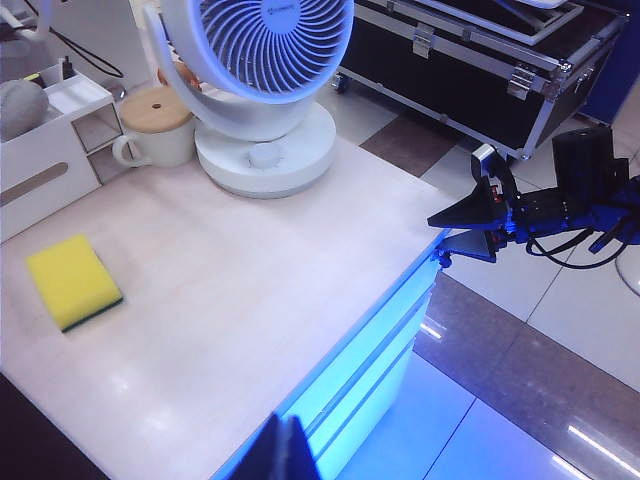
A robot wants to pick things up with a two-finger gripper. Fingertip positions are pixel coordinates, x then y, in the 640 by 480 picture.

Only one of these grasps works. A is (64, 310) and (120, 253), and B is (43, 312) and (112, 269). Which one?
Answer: B

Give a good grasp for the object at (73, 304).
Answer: [[36, 305], [114, 266]]

